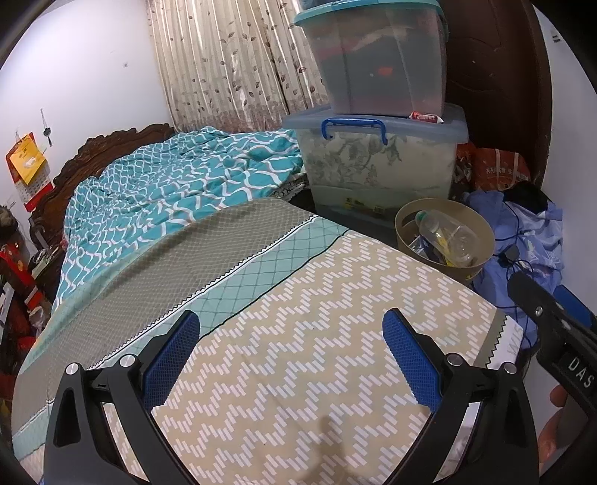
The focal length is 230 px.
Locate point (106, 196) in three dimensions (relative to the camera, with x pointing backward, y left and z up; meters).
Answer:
(-1.261, 1.386, 0.406)

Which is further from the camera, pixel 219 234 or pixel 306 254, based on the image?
pixel 219 234

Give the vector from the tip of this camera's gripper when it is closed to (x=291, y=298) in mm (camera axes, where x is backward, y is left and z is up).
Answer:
(-175, 1, -29)

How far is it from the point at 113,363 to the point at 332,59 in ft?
2.491

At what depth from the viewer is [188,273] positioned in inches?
15.80

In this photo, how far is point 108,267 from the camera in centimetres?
44.7

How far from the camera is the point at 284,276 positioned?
34.3 centimetres

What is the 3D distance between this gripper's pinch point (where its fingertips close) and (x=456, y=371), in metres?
0.094

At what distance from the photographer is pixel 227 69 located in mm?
1163

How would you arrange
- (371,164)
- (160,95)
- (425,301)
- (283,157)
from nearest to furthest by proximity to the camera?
(425,301)
(371,164)
(283,157)
(160,95)

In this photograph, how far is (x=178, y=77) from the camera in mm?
1462

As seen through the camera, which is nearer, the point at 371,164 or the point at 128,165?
the point at 371,164

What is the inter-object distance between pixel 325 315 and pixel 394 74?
0.505 meters

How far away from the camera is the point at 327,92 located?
480 millimetres

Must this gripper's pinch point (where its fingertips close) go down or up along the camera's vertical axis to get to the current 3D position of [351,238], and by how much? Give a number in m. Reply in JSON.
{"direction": "up", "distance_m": 0.056}

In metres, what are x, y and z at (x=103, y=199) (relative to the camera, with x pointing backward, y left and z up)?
(-1.254, 1.417, 0.385)

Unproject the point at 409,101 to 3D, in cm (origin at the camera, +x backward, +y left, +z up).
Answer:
(-38.0, -26.0, 33.3)

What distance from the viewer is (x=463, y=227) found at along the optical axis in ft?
0.871

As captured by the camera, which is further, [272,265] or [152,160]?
[152,160]

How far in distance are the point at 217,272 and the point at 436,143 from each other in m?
0.487

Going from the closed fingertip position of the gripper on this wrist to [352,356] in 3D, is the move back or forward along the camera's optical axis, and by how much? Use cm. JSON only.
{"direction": "forward", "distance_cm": 9.2}

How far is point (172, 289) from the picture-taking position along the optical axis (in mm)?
372

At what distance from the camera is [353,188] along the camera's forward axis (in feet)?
1.823

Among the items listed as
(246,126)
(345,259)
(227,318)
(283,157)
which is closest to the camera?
(227,318)

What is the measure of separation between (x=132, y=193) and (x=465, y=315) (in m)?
1.555

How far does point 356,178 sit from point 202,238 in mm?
392

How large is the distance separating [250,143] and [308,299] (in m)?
0.800
